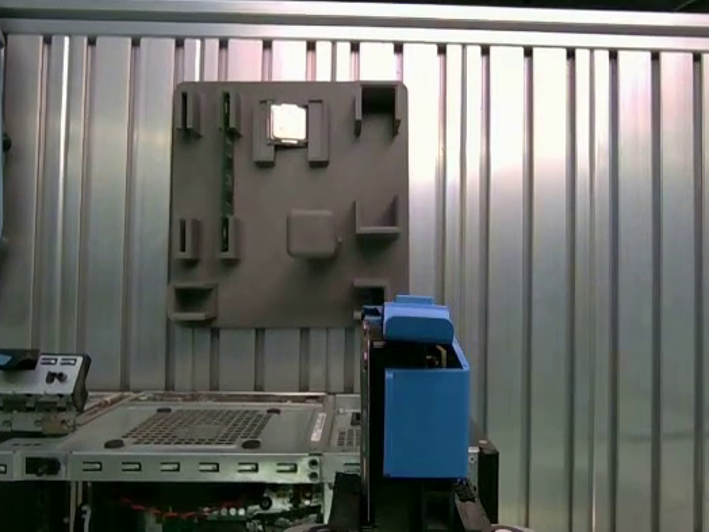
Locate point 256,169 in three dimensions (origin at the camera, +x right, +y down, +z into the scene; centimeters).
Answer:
(-8.6, -8.4, 47.3)

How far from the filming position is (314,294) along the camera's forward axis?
1.547ft

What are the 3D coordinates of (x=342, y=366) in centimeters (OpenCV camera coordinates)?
(-1.0, 8.9, 47.4)

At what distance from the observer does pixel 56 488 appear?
17.86 inches

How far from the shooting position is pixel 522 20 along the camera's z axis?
48.6cm

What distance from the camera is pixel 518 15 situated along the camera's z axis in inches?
19.15

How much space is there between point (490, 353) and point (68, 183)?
40.6 centimetres

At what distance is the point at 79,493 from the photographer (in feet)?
1.459

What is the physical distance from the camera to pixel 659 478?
46.9cm

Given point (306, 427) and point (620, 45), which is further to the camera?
point (620, 45)

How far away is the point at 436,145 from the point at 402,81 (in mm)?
65

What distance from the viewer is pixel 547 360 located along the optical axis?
0.474 m

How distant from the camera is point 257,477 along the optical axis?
302mm

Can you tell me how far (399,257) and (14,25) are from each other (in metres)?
0.405

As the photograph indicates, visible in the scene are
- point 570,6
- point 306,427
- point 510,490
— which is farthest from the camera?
point 570,6

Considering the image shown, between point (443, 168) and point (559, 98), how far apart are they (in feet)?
0.415

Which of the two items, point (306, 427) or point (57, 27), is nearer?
point (306, 427)

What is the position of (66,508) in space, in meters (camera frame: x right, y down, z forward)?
(-0.242, 0.204, 0.452)

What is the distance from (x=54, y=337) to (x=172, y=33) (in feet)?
0.956

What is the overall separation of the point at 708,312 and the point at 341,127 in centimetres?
37.2

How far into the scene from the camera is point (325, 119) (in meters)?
0.467

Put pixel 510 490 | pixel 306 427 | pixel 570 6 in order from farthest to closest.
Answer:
pixel 570 6 → pixel 510 490 → pixel 306 427
